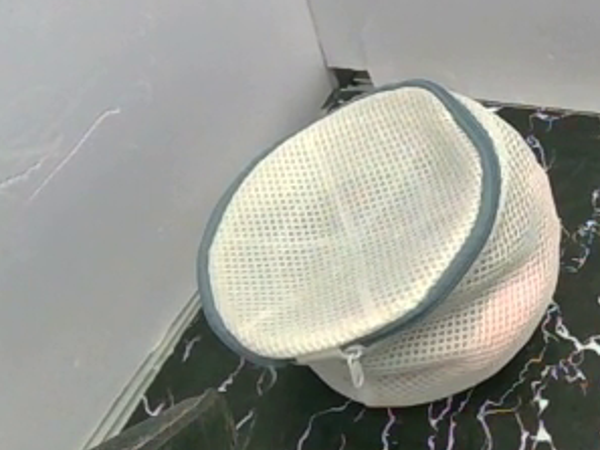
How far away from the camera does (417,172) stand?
43.9 cm

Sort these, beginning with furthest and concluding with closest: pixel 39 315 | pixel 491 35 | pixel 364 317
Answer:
1. pixel 491 35
2. pixel 39 315
3. pixel 364 317

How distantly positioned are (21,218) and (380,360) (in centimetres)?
20.5

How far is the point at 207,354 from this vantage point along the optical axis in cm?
54.2

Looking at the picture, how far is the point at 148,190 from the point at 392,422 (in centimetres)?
21.7

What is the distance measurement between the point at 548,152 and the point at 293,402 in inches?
10.03

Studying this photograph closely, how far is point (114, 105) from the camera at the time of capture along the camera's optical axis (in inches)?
21.38

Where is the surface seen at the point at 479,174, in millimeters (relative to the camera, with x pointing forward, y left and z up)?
(406, -84, 24)

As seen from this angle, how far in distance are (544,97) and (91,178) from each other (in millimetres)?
328

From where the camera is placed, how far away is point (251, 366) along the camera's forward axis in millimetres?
524

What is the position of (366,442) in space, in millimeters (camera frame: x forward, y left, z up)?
(463, -36, -116)

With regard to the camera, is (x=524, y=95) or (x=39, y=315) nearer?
(x=39, y=315)

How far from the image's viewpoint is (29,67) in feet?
1.61

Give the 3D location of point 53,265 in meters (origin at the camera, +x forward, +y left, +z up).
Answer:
(0.517, 0.130, -0.024)

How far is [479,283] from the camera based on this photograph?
16.35 inches

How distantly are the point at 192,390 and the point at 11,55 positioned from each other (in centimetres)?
19.9

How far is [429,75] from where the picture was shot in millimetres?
704

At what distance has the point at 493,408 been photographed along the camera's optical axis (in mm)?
457

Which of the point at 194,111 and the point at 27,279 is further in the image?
the point at 194,111

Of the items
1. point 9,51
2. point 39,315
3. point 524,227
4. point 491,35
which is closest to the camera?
point 524,227

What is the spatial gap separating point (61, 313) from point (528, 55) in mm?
371

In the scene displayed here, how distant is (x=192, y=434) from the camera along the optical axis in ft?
0.45
